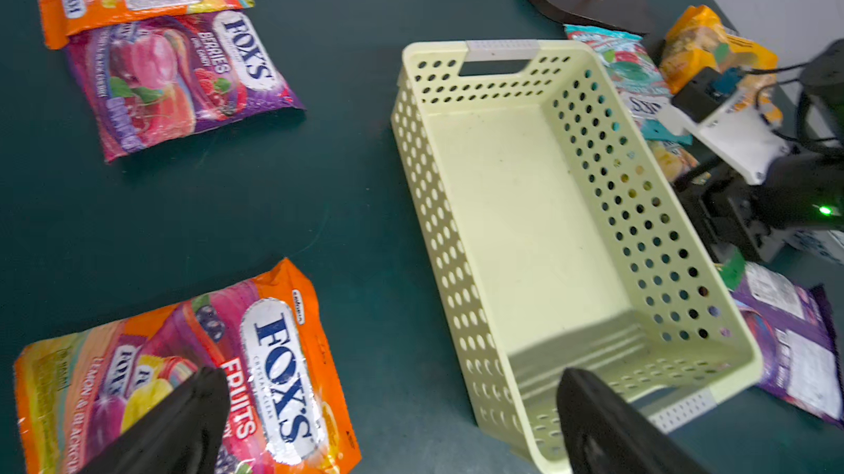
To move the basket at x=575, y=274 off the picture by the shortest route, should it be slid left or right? right
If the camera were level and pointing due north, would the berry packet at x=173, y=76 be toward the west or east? west
